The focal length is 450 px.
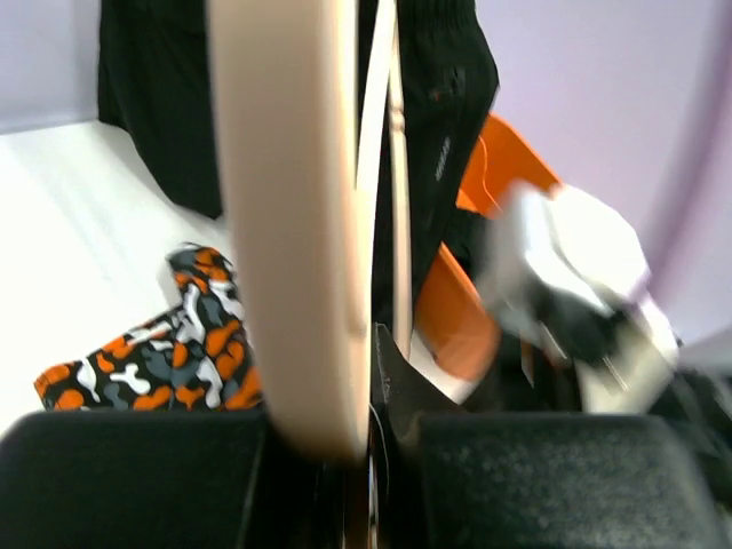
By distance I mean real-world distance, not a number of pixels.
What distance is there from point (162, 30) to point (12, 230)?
1.046 feet

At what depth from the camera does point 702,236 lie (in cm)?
70.4

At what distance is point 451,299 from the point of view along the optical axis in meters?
0.51

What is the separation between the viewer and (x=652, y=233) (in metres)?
0.76

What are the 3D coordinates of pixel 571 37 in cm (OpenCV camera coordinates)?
(34.8, -41.2, 75.3)

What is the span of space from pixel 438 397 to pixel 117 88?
59.1 cm

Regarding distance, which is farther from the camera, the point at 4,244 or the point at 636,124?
the point at 636,124

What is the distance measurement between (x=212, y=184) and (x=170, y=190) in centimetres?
8.2

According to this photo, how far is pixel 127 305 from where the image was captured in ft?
1.74

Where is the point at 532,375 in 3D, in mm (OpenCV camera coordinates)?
(62, 37, 168)

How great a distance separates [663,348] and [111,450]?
0.12 meters

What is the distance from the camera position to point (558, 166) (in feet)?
2.79

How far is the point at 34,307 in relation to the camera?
0.50 metres

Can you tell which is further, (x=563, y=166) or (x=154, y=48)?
(x=563, y=166)

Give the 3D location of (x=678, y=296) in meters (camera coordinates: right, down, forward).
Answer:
(0.538, 0.031, 0.763)

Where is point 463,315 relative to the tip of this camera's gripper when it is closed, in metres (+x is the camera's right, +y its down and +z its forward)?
(0.110, 0.022, 0.355)

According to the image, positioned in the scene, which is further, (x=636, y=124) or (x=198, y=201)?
(x=636, y=124)

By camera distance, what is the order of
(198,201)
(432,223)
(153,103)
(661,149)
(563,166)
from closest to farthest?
(432,223)
(153,103)
(198,201)
(661,149)
(563,166)

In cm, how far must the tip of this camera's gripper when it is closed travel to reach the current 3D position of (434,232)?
30.0

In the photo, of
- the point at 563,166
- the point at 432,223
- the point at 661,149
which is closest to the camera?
the point at 432,223

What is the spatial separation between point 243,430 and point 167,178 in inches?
23.52

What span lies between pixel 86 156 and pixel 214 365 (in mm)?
378

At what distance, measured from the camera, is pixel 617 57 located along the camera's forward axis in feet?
2.33

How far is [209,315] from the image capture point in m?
0.53

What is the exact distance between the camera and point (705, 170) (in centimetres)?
67.2

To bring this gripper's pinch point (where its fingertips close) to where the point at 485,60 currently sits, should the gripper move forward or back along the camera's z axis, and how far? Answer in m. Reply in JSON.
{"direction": "forward", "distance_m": 0.173}

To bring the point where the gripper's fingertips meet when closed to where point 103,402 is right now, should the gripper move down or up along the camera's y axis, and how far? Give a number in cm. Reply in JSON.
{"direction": "down", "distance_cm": 11.1}
